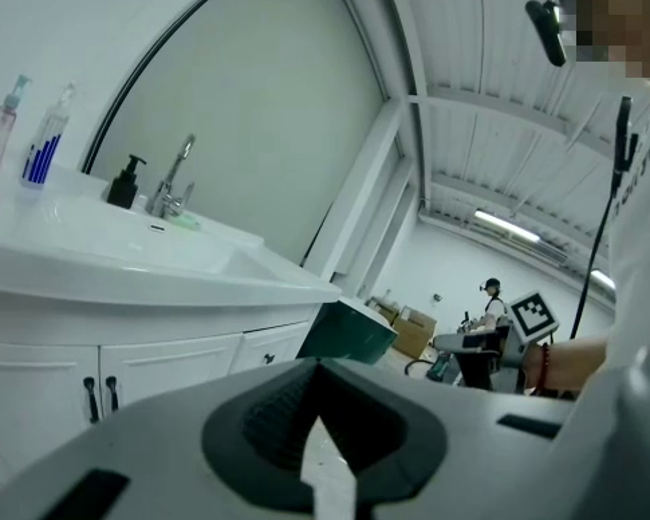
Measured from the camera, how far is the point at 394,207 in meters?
2.499

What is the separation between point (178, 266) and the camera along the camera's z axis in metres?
0.543

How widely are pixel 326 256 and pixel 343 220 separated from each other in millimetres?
343

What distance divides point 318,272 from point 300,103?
1.248 meters

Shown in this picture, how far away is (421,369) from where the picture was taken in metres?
2.326

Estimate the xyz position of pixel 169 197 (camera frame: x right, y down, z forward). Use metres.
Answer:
(-0.458, -0.186, 0.494)

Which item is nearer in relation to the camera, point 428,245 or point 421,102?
point 421,102

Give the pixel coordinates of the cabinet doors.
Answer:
(90, 379)

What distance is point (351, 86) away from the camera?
4.119 ft

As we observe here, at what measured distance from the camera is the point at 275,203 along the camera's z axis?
1.221 meters

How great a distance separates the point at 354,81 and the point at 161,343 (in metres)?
1.865

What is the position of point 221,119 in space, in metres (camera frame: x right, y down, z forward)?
(-0.449, -0.620, 0.726)

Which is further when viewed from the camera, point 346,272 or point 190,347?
point 346,272

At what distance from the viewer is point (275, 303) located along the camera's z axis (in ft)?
1.383

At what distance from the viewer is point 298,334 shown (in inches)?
26.24

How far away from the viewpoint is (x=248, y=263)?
67.5 cm

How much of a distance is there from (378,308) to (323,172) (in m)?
2.294

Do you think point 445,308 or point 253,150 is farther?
point 445,308
